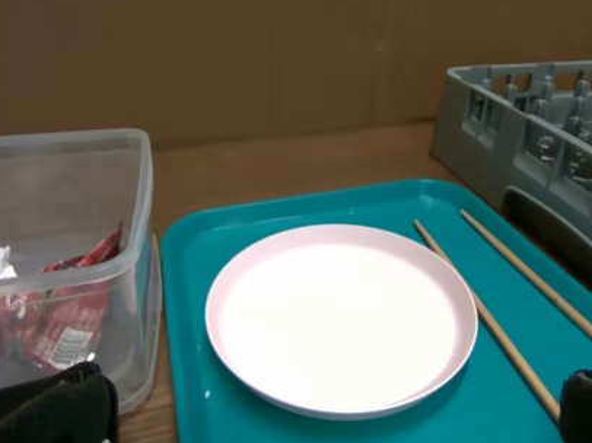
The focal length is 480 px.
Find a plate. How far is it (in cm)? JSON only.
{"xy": [343, 319], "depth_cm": 33.9}
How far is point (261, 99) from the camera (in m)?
0.598
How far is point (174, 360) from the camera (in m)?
0.295
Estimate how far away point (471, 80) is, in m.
0.575
